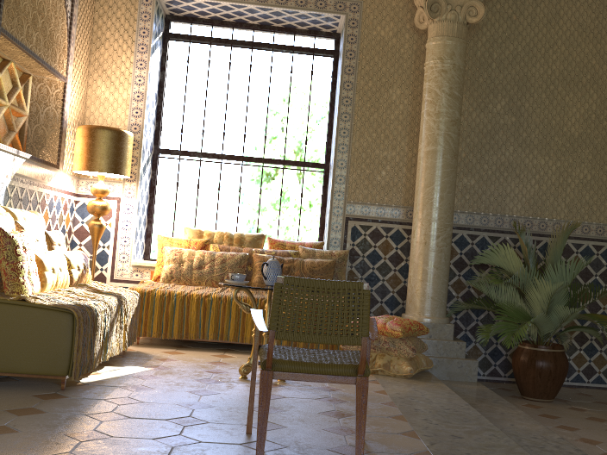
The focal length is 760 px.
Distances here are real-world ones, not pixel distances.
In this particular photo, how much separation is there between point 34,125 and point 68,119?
0.75 m

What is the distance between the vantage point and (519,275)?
405 inches

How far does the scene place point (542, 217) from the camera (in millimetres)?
11498

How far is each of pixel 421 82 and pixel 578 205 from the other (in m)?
3.07

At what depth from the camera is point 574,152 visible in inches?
455

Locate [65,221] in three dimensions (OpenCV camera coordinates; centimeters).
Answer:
(-329, -9, 1080)

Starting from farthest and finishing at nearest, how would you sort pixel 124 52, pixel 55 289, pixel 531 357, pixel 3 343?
pixel 124 52, pixel 531 357, pixel 55 289, pixel 3 343

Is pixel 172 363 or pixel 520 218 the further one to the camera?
pixel 520 218

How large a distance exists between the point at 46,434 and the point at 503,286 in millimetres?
6518

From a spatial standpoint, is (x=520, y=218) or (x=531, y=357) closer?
(x=531, y=357)

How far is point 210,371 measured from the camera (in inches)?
326

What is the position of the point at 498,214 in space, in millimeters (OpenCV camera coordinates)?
(2977, -204, 11470)

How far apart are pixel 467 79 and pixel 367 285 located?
7.37 meters

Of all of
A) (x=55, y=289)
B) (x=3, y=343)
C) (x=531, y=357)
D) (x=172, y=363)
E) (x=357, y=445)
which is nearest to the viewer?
(x=357, y=445)

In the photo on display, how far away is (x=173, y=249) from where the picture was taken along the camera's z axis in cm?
1066

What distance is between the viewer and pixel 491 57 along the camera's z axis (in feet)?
37.9

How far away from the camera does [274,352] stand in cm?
532

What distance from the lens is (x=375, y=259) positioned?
11.4 m

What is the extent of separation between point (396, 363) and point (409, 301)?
1.91 metres

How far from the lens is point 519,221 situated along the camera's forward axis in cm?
1148

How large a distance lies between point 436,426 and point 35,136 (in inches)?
250

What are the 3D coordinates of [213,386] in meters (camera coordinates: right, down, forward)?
(-0.87, 1.54, 7.45)

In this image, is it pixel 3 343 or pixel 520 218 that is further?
pixel 520 218
